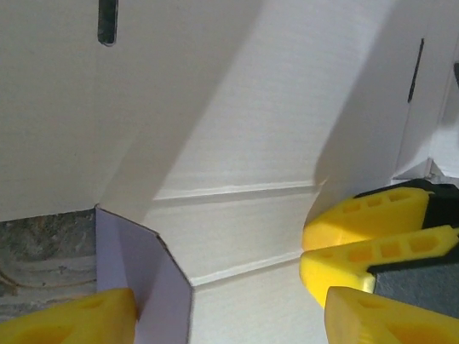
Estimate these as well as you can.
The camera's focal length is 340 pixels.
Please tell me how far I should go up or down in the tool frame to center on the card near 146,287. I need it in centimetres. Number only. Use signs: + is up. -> 0.7
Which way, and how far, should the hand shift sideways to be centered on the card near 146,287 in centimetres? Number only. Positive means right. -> -2.3
